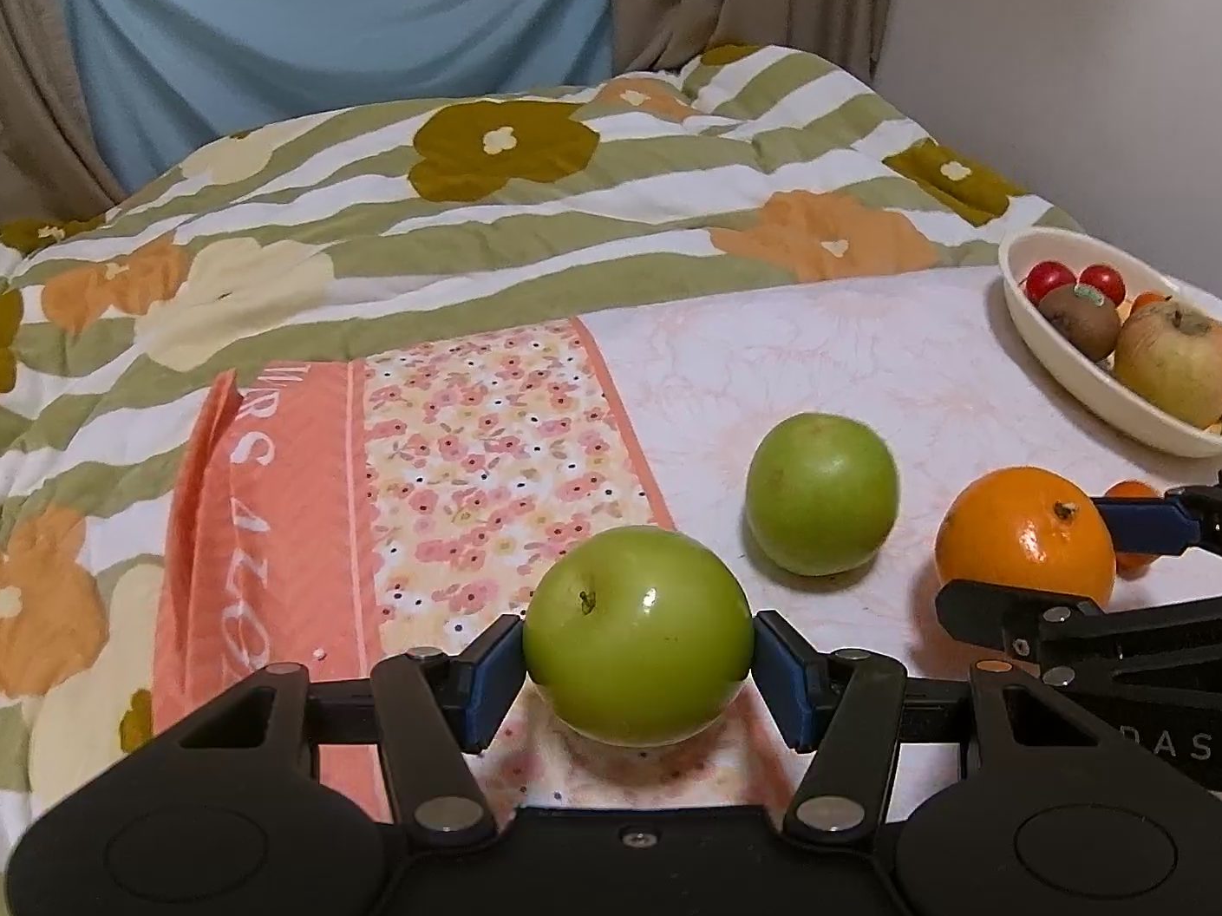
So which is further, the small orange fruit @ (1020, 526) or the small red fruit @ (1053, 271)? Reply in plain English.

Between the small orange fruit @ (1020, 526) and the small red fruit @ (1053, 271), the more distant from the lens is the small red fruit.

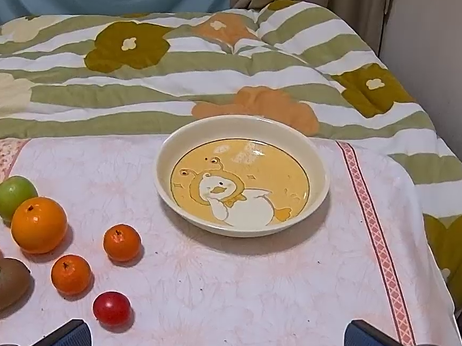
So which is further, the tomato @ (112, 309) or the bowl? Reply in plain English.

Between the tomato @ (112, 309) and the bowl, the more distant from the lens is the bowl.

